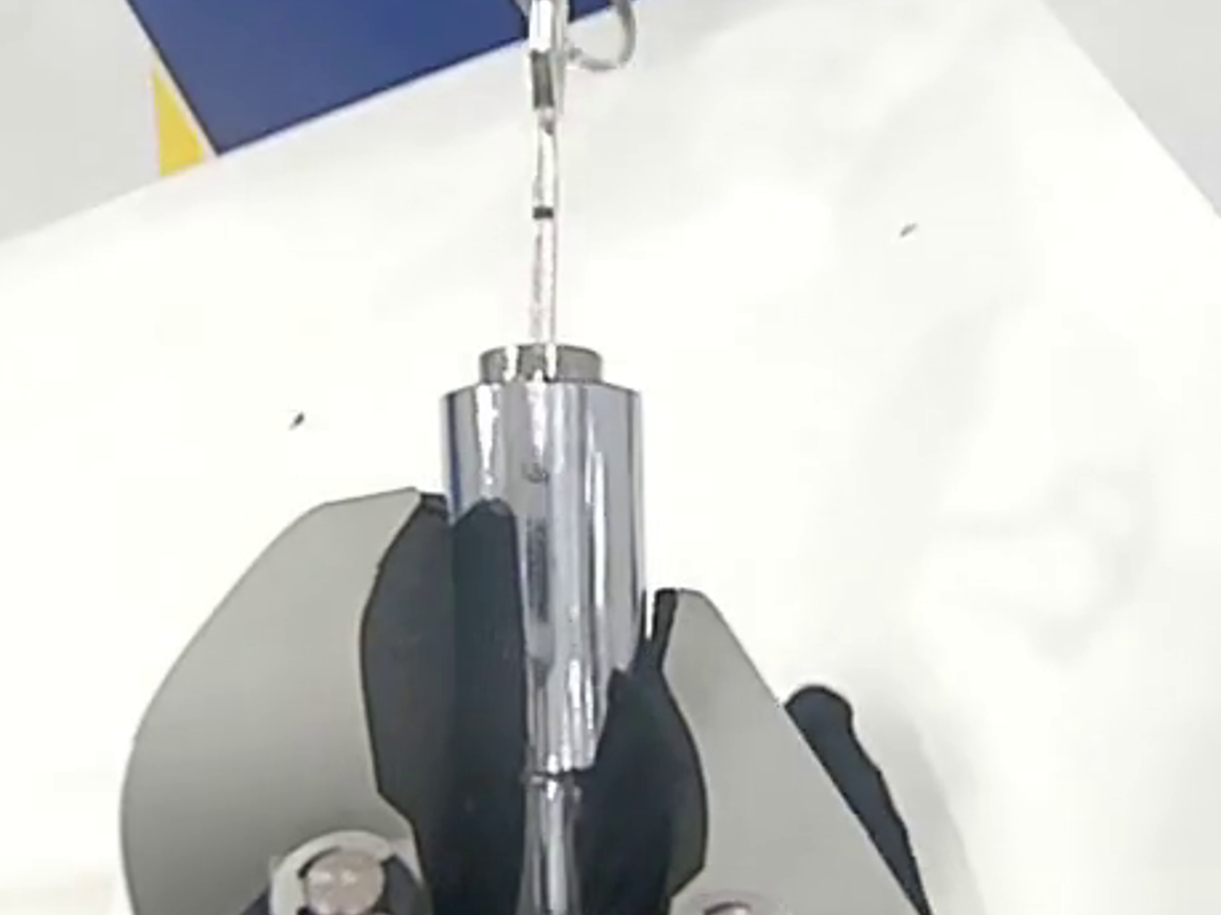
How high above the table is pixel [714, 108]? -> It's 0.0 cm up.
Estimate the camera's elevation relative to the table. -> It's 36.4 cm up.
